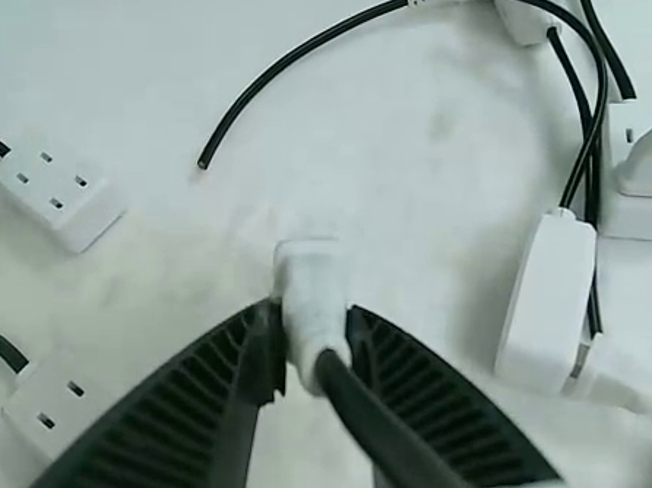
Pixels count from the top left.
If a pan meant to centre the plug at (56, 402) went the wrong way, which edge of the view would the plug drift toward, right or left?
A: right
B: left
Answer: B
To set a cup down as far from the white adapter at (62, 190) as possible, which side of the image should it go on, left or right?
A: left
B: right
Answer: B
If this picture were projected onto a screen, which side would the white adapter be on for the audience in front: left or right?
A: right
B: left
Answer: B
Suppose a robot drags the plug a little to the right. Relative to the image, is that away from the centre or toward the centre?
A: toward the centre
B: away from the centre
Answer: A
